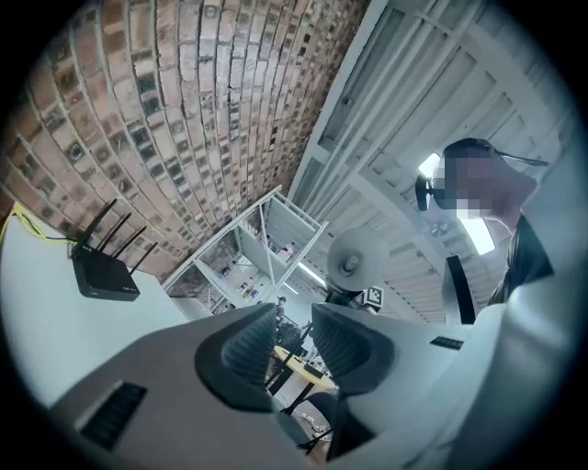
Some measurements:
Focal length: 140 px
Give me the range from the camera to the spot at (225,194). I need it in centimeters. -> About 84.6 cm.
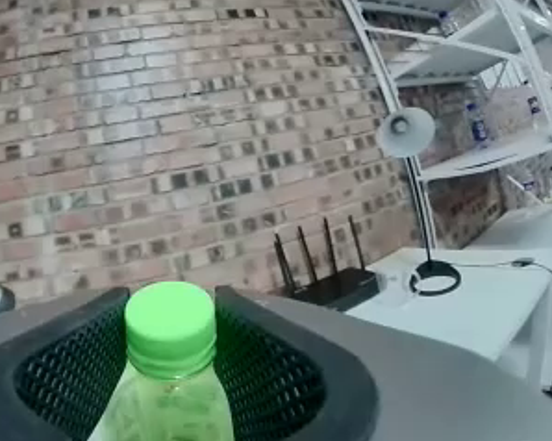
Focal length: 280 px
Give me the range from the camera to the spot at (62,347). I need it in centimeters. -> About 6.3 cm.
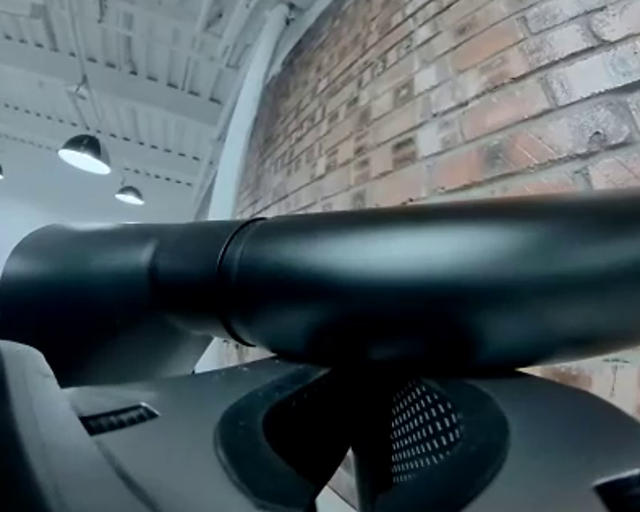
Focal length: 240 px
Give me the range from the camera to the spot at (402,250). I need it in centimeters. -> About 7.4 cm.
